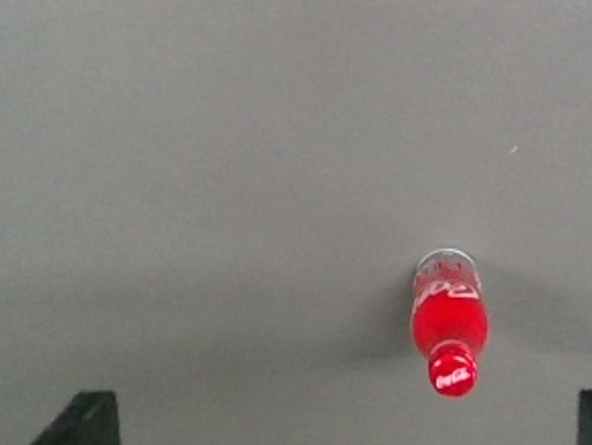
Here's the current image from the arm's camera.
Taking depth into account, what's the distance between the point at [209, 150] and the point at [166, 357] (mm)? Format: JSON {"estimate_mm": 174}
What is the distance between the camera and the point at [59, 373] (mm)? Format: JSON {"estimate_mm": 710}
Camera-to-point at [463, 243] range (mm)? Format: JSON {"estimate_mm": 628}
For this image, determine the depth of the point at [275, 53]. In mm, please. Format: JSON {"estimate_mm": 609}
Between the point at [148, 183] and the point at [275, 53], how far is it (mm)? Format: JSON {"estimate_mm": 144}
